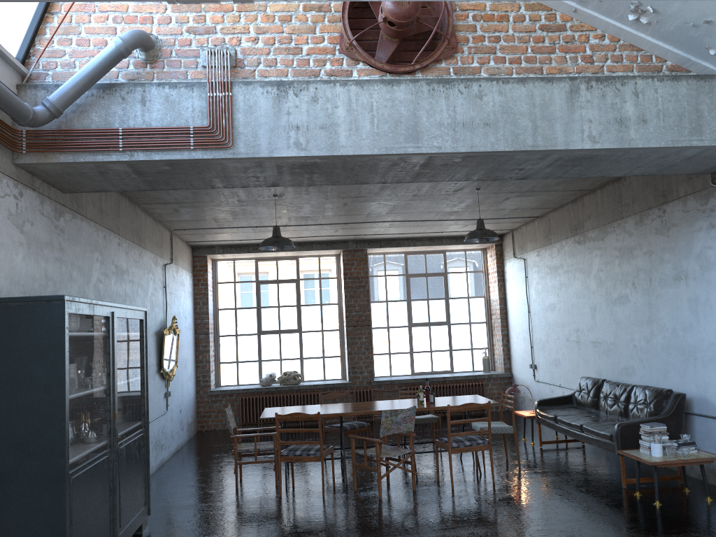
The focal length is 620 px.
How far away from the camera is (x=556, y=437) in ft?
33.5

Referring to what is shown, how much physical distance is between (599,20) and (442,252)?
9198 mm

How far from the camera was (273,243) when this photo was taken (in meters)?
8.50

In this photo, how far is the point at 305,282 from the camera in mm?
14266

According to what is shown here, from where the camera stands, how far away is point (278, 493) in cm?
755

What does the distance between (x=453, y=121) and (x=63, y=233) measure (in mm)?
3880

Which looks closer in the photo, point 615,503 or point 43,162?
point 43,162

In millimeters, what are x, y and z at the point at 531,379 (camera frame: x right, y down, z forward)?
(3490, 2226, 12455)

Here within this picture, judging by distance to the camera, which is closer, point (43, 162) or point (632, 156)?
point (43, 162)

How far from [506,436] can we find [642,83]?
6730mm

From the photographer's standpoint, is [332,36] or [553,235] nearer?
[332,36]

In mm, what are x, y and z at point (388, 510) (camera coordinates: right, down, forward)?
(325, 2586, 6618)

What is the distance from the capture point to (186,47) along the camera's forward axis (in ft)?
17.6

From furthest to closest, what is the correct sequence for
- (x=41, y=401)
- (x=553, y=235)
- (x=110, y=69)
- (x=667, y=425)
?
(x=553, y=235) > (x=667, y=425) > (x=110, y=69) > (x=41, y=401)

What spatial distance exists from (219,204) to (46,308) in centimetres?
494

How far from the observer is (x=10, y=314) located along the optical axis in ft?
14.4

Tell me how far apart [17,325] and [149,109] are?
2.02 metres

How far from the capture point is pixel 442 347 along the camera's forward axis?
47.2 feet

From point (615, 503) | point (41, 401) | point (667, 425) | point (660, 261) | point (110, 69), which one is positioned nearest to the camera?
point (41, 401)

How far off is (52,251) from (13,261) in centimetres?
81

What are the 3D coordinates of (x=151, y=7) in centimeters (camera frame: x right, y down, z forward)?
(-179, -226, 537)

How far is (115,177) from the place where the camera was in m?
5.64

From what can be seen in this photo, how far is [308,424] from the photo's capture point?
13.2m
